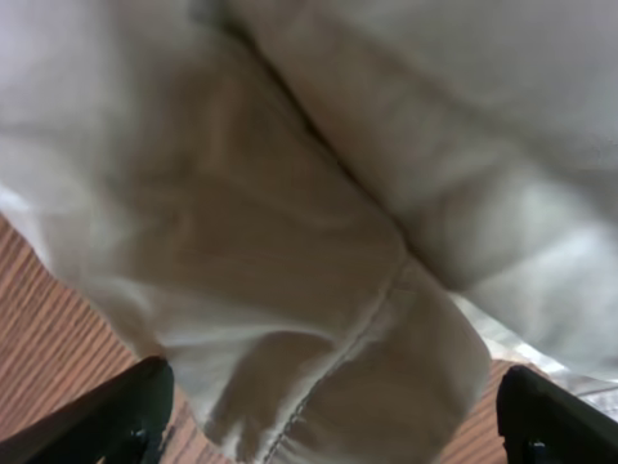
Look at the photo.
Of the spot at pixel (x=130, y=389) and the spot at pixel (x=25, y=319), the more remote from the camera is the spot at pixel (x=25, y=319).
The offset in depth of the spot at pixel (x=30, y=375) relative to the spot at pixel (x=393, y=178) is 2.5 inches.
The distance between the lens and the spot at pixel (x=421, y=414) is 3.5 inches.
Looking through the camera, the spot at pixel (x=115, y=39) is about 3.9 inches away.
The camera sees the spot at pixel (x=128, y=65) at a depth of 4.1 inches.
